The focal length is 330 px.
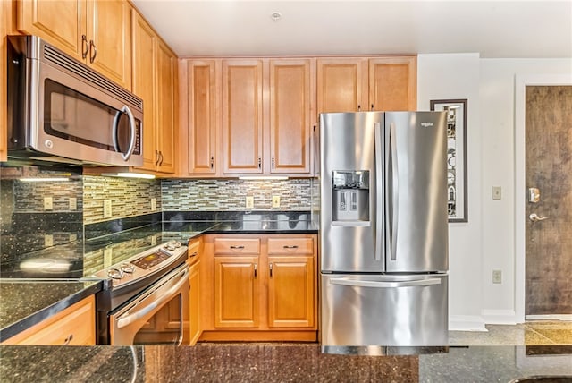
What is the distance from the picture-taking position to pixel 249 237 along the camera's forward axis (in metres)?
2.52

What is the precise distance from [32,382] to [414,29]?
2637 mm

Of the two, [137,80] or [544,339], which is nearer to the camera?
[137,80]

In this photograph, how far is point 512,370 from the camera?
53 cm

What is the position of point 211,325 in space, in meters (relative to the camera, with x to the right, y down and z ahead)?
(-0.57, 1.02, 2.52)

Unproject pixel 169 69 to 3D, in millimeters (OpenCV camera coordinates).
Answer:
(-938, -981, 2654)

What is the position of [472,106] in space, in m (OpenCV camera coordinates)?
(1.56, -0.71, 2.76)

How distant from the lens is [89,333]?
1208 millimetres

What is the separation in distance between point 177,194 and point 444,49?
2.64 m

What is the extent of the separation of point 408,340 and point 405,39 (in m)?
2.16

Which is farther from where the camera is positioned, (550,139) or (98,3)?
(550,139)

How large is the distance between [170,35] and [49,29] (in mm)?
1222

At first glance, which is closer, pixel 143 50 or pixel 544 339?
pixel 143 50

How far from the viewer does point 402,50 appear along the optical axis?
269cm

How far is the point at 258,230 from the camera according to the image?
8.30ft

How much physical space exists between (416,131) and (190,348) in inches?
79.0

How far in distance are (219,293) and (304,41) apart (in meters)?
2.02

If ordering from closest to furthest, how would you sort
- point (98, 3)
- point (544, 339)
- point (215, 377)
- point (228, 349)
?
point (215, 377) → point (228, 349) → point (98, 3) → point (544, 339)

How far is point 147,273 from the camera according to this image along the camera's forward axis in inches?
59.9

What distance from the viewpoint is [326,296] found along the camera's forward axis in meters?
2.26

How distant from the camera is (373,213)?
7.18ft

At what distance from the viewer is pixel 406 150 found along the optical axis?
7.20 ft

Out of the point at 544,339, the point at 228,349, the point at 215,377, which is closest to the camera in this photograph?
the point at 215,377
